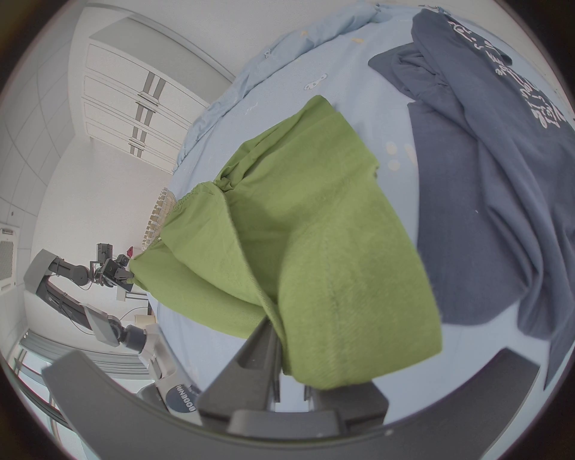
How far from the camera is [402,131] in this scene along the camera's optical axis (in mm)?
106

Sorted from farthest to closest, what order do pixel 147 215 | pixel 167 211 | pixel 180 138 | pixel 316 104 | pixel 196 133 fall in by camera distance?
pixel 147 215 > pixel 180 138 > pixel 196 133 > pixel 167 211 > pixel 316 104

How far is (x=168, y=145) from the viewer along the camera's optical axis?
56.11 inches

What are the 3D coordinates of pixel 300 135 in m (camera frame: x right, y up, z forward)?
(0.014, 0.097, 0.142)

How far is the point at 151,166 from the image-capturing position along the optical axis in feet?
5.963

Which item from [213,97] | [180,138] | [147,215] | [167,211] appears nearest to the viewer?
[167,211]

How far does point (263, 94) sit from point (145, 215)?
3658mm

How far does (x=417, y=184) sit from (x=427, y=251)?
0.051 m

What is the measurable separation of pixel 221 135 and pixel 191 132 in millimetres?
598

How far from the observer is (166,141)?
1.360 meters

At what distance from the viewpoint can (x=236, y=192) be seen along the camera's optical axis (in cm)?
18.6

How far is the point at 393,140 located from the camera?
4.36 inches

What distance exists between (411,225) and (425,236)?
13 millimetres

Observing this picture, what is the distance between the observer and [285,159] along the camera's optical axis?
15.0 centimetres

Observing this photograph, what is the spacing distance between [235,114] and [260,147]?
43.2 cm

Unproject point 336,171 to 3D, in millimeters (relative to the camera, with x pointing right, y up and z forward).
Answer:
(39, 46, 115)

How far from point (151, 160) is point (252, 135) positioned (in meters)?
2.440

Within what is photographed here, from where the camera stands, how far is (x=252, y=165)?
0.677ft

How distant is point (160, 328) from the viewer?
36.2 centimetres

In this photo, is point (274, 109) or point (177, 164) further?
point (177, 164)

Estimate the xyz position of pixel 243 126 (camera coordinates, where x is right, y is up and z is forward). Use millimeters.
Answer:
(-112, 271, 349)

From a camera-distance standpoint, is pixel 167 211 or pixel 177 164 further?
pixel 177 164

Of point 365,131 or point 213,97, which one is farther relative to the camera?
point 213,97
